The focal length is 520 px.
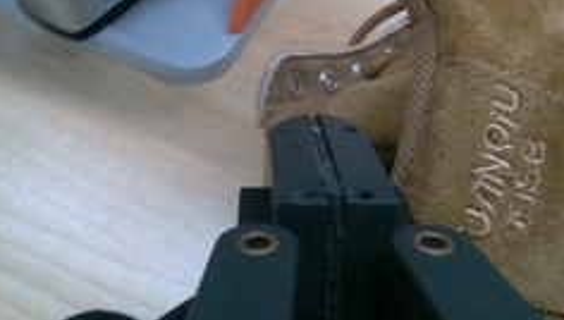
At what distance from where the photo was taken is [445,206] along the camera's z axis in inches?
3.70

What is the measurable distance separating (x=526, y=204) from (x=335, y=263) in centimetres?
4.0

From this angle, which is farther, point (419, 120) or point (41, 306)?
point (41, 306)

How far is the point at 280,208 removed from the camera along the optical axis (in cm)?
8.1

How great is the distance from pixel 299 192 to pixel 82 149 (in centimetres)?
17.7

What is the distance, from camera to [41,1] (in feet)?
0.77

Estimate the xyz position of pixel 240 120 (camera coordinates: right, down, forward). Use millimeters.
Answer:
(-20, -19, 243)

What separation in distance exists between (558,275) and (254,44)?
199 mm

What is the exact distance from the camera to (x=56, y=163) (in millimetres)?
230

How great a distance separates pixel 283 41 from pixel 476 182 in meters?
0.19

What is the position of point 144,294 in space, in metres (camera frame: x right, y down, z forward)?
(-0.053, 0.052, 0.203)

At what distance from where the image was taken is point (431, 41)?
0.10 meters

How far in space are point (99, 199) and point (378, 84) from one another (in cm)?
13.2

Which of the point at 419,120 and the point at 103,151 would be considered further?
the point at 103,151

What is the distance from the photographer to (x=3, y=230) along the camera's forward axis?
0.21m

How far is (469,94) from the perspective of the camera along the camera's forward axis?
0.308 ft

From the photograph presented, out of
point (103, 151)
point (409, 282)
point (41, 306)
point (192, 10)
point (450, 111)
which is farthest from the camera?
point (192, 10)

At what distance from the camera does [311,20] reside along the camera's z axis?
0.905ft

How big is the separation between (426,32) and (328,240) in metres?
0.04

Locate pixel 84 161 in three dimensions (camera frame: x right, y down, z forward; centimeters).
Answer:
(-8.8, 0.0, 23.1)

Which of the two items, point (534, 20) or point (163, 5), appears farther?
point (163, 5)

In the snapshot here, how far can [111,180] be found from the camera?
0.23 meters

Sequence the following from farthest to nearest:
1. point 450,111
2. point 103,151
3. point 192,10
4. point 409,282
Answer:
point 192,10
point 103,151
point 450,111
point 409,282
